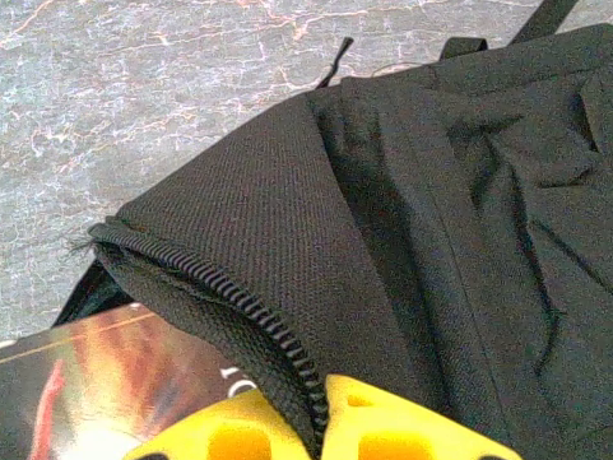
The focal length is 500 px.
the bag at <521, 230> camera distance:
31.6 cm.
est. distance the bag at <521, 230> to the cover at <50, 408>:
27.6 cm.
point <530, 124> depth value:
34.7 cm.
